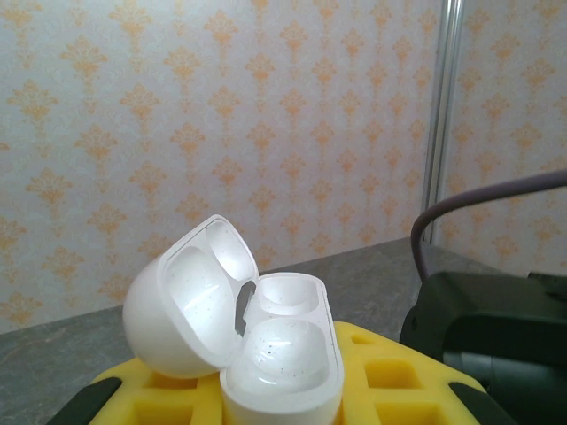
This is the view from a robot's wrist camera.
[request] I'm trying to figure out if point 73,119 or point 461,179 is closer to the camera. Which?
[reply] point 73,119
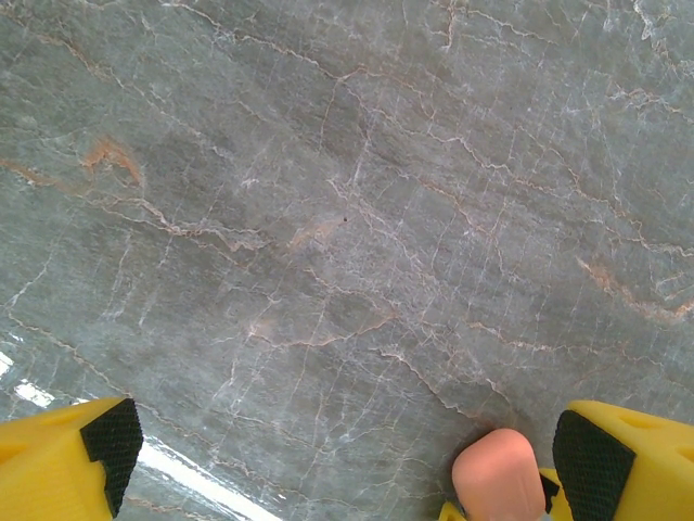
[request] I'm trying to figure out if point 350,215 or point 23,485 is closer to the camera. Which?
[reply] point 23,485
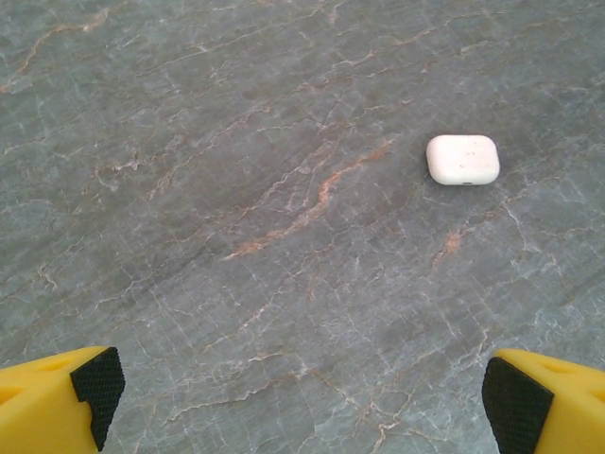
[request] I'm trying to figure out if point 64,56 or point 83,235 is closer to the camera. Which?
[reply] point 83,235
